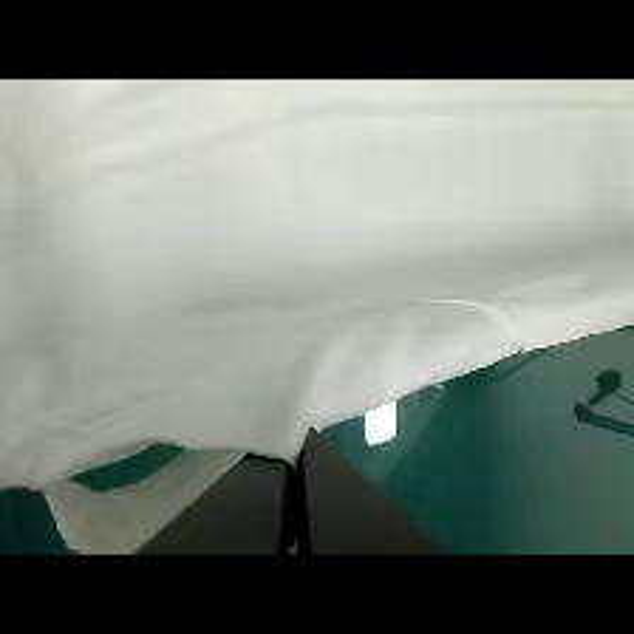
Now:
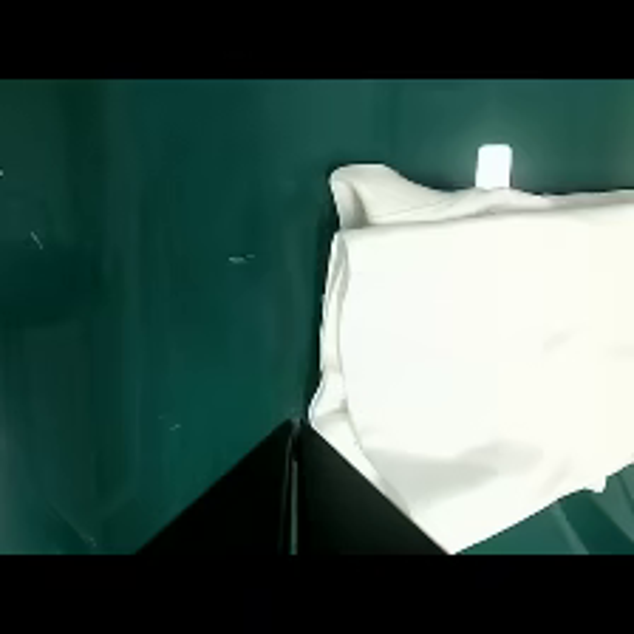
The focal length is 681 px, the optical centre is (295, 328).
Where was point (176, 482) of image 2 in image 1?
out of view
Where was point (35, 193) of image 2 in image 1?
out of view
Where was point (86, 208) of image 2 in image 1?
out of view
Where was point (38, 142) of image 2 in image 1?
out of view
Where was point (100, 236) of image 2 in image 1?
out of view
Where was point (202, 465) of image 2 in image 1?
out of view
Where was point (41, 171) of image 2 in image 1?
out of view
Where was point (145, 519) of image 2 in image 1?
out of view
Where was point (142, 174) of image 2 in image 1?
out of view
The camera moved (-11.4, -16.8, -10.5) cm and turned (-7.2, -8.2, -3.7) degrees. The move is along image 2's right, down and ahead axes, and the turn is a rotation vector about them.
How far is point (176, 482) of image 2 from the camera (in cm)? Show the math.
In image 1: out of view, so can't triangulate
Estimated depth ≈ 32.8 cm
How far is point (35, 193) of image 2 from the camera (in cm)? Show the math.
In image 1: out of view, so can't triangulate
Estimated depth ≈ 27.2 cm
